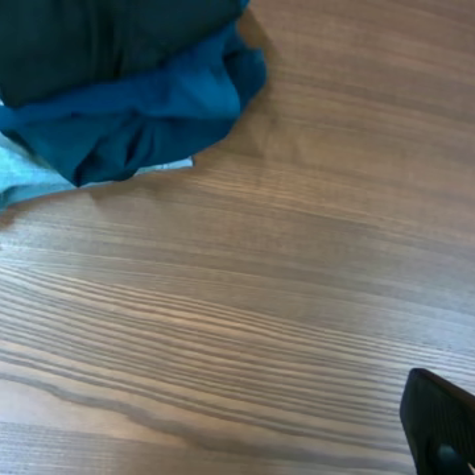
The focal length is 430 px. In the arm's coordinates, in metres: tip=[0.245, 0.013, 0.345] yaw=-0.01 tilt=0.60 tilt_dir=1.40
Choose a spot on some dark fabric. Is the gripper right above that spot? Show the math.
Dark fabric: at (56, 45)
Spot straight below the gripper: (158, 317)
Gap right in the image ≈ -0.082 m
Gap up in the image ≈ 0.199 m
Image right, in the arm's axes = (cos(yaw), sin(yaw)) = (cos(-0.01), sin(-0.01)) = (1.000, -0.010)
Image up, in the arm's axes = (-sin(yaw), cos(yaw)) = (0.010, 1.000)
Move = gap right × image right + gap up × image up = -0.082 × (1.000, -0.010) + 0.199 × (0.010, 1.000) = (-0.080, 0.200) m
Target = tip + move = (0.245, 0.013) + (-0.080, 0.200) = (0.165, 0.213) m
Length of the move = √((-0.080)² + 0.200²) = 0.215 m
Lined up (within 0.02 m)? 0.215 ≥ 0.02, so no
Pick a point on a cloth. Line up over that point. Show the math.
Cloth: at (3, 177)
Spot straight below the gripper: (158, 317)
Gap right in the image ≈ -0.148 m
Gap up in the image ≈ 0.131 m
Image right, in the arm's axes = (cos(yaw), sin(yaw)) = (cos(-0.01), sin(-0.01)) = (1.000, -0.010)
Image up, in the arm's axes = (-sin(yaw), cos(yaw)) = (0.010, 1.000)
Move = gap right × image right + gap up × image up = -0.148 × (1.000, -0.010) + 0.131 × (0.010, 1.000) = (-0.147, 0.132) m
Target = tip + move = (0.245, 0.013) + (-0.147, 0.132) = (0.098, 0.145) m
Length of the move = √((-0.147)² + 0.132²) = 0.198 m
Lined up to begin with (within 0.02 m)? 0.198 ≥ 0.02, so no
